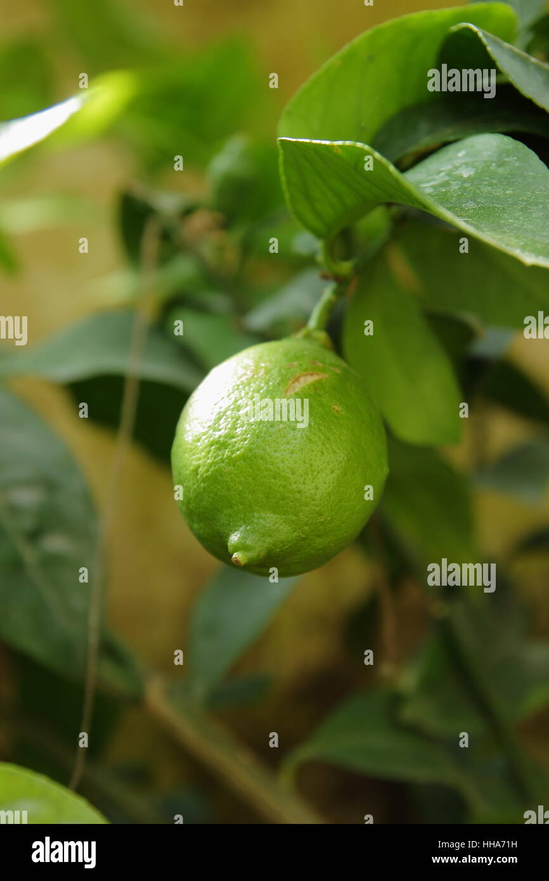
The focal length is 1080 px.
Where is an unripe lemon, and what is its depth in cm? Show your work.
Location: (279, 456)
Edge pixels: (255, 571), (306, 336)
Apparent size = sqrt((306 - 255)^2 + (571 - 336)^2) = 240 px
Physical size ≈ 5.5 cm
Distance from the camera = focal length * physical size / apparent size = 1080 * 5.5 / 240 = 24.8 cm
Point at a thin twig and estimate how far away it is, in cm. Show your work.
Location: (113, 483)
Edge pixels: (73, 788), (153, 215)
Apparent size = sqrt((153 - 73)^2 + (788 - 215)^2) = 579 px
Physical size ≈ 18.1 cm
Distance from the camera = focal length * physical size / apparent size = 1080 * 18.1 / 579 = 33.8 cm
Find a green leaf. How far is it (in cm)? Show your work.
Location: (402, 359)
Edge pixels: (363, 275), (439, 442)
Apparent size = sqrt((439 - 363)^2 + (442 - 275)^2) = 183 px
Physical size ≈ 5.1 cm
Distance from the camera = focal length * physical size / apparent size = 1080 * 5.1 / 183 = 30.1 cm
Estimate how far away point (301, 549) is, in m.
0.25
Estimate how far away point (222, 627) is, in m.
0.43
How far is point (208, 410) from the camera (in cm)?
25.0
